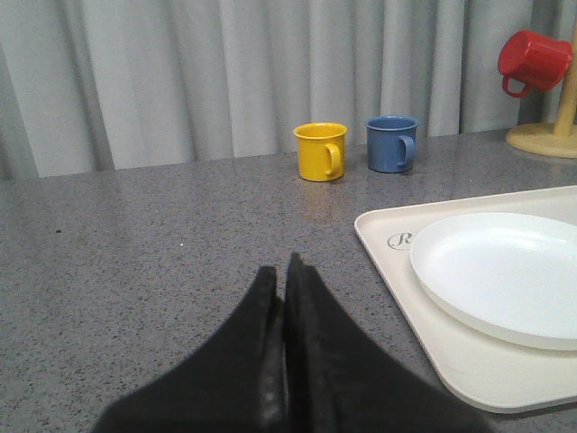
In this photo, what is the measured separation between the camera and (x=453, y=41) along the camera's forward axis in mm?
725

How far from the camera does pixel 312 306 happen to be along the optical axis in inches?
3.67

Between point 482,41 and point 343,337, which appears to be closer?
point 343,337

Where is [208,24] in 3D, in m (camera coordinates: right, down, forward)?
(-0.123, -0.261, 0.678)

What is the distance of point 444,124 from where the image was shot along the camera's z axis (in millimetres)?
786

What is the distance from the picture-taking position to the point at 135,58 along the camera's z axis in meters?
0.668

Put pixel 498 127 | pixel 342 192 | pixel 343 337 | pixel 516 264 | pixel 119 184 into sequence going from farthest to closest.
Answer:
pixel 498 127
pixel 119 184
pixel 342 192
pixel 516 264
pixel 343 337

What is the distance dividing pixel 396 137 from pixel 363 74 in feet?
0.596

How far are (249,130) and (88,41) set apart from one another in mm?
269

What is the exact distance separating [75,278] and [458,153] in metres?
0.566

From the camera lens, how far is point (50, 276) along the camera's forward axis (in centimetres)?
44.8

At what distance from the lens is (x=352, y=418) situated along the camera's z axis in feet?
0.188

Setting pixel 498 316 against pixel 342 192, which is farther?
pixel 342 192

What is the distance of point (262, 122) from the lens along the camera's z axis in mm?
738

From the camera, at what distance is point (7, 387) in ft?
1.040

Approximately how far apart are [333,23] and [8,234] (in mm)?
541

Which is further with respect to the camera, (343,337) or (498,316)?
(498,316)

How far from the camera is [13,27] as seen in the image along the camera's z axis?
62.9 centimetres

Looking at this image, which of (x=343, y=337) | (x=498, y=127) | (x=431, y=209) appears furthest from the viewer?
(x=498, y=127)

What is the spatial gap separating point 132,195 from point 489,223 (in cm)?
46.4

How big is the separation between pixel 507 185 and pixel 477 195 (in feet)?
0.171

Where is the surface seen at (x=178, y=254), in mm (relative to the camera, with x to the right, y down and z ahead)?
(-118, 62, 470)

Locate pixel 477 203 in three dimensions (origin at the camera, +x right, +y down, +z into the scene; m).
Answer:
(0.219, 0.008, 0.517)
